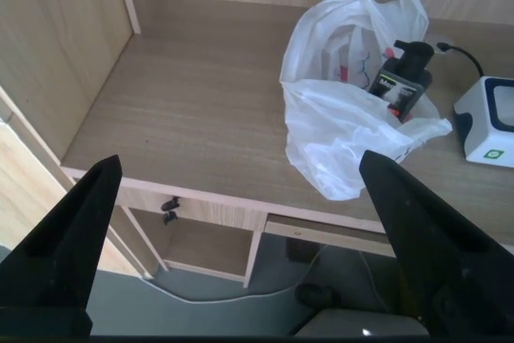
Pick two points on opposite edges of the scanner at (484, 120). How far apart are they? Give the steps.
True span ≈ 12.5 cm
Edge pixels: (484, 76), (484, 163)
Apparent span = 163 - 76 = 87 px
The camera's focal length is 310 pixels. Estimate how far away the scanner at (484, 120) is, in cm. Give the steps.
Distance = focal length · true span / apparent span = 310 · 12.5 / 87 = 44.5 cm
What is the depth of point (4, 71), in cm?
34.6
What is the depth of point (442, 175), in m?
0.449
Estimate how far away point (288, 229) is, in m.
0.532
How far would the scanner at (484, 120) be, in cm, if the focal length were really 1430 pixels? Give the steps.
Distance = focal length · true span / apparent span = 1430 · 12.5 / 87 = 205.5 cm
